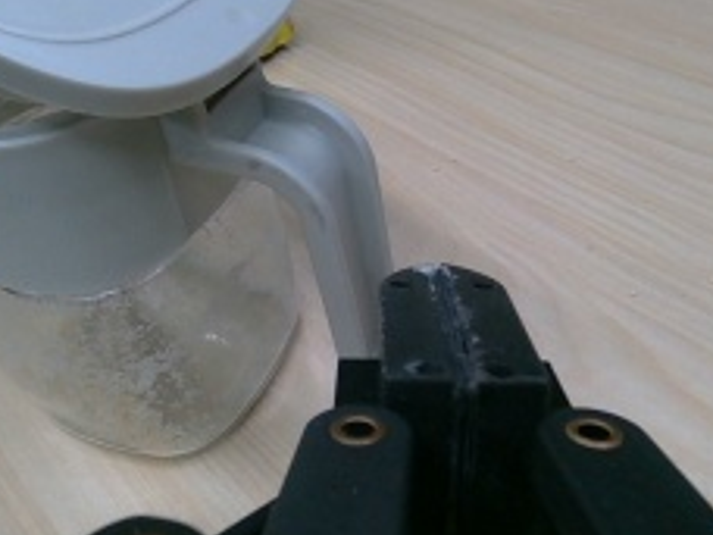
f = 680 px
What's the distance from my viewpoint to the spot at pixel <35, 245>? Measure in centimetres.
12.4
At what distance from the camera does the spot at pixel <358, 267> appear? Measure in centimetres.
13.1
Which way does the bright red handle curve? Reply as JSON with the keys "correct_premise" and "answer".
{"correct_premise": false, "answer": "The handle is grey, not bright red; it curves out to the right and then down."}
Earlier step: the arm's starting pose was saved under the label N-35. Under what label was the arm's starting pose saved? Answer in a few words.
N-35
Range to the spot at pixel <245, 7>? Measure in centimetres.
11.7
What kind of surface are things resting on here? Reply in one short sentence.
They are on a light surface with a wood-grain look.
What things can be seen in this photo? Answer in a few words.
Clear jug with grey lid, black gripper, small yellow object
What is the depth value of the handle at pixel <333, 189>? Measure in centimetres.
13.1
